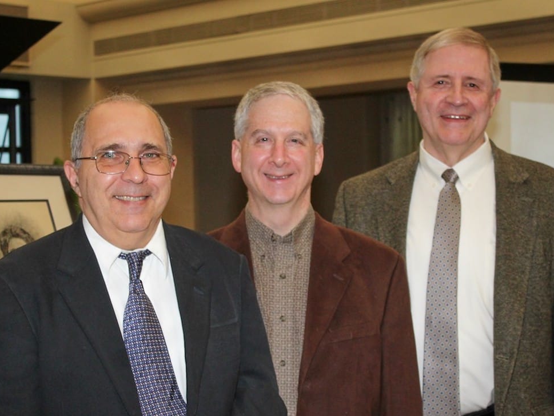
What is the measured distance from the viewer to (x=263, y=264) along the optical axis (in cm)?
197

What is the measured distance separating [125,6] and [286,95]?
754cm

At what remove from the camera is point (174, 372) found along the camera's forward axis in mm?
1495

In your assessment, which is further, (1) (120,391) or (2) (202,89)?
(2) (202,89)

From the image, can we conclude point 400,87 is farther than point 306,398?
Yes

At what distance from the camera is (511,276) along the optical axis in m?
2.19

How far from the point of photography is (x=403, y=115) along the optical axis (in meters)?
8.63

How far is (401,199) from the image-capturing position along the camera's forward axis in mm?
2373

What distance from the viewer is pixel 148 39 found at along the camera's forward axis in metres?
9.01

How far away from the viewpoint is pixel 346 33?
720 cm

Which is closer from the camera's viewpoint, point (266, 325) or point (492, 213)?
point (266, 325)

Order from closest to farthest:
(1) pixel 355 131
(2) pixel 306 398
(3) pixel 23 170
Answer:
(2) pixel 306 398 < (3) pixel 23 170 < (1) pixel 355 131

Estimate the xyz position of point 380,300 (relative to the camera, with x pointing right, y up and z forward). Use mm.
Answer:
(242, -217, 1928)

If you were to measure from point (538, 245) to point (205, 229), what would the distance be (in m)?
8.08

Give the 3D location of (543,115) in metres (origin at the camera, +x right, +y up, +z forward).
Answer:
(1.43, 0.49, 4.40)

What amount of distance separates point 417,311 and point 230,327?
0.83m

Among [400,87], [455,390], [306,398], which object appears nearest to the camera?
[306,398]

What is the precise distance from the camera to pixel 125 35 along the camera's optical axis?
30.4 ft

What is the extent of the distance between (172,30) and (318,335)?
7.32 metres

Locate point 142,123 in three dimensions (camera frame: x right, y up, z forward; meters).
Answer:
(-0.26, 0.16, 1.57)

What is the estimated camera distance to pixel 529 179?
2.30 meters

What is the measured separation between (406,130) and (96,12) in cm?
374

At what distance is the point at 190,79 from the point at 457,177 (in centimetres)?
706
